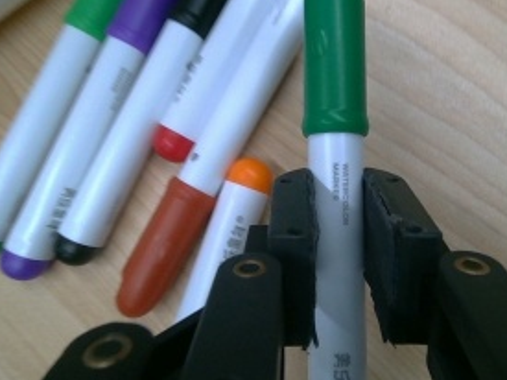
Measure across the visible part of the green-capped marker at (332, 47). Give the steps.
True size ≈ 1.4 cm
Edge pixels: (305, 47), (364, 47)
Size in pixels = 364 - 305 = 59 px
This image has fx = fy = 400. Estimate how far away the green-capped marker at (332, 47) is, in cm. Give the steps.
Distance from the camera = focal length * true size / size in pixels = 400 * 1.4 / 59 = 9.5 cm
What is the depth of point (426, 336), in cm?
7.6
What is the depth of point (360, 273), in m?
0.09
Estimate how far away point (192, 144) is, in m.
0.13
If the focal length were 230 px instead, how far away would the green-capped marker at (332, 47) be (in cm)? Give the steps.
Distance from the camera = focal length * true size / size in pixels = 230 * 1.4 / 59 = 5.5 cm
